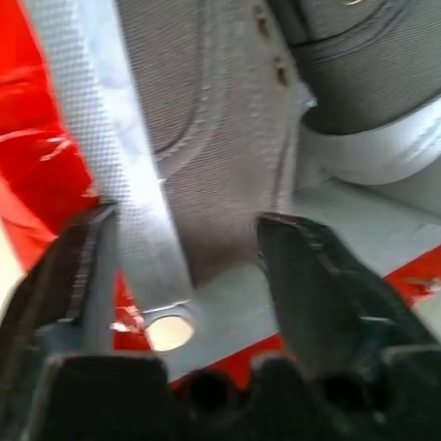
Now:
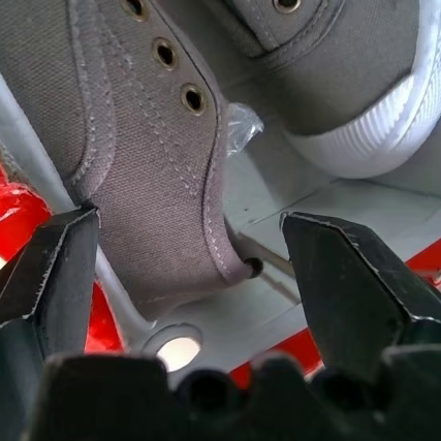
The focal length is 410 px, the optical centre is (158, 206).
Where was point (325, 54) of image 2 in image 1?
[374, 55]
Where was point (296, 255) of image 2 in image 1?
on the gripper
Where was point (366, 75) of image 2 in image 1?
[407, 85]
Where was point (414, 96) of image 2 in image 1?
out of view
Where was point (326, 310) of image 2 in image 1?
on the gripper
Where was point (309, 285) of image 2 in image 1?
on the gripper
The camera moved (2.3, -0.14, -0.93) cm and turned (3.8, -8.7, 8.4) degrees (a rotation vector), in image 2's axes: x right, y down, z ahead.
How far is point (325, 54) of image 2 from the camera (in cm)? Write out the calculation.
Same point in image 1: (374, 55)
Lens distortion: small
Without the rotation = (374, 55) rotated by (-3.8, 8.7, -8.4) degrees = (429, 36)
Disparity in x = 429 - 325 = 104 px
Pixels from centre = 429 - 158 = 271 px
Depth = (focal length * move right - pixels from centre * move ahead) / disparity = (410 * 2.3 - 271 * (-0.93)) / 104 = (943 - (-252.03)) / 104 = 1195.03 / 104 = 11.5 cm
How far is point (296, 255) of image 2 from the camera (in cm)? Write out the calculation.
Same point in image 1: it moves with the camera, so can't triangulate
Depth ~ 10.6 cm
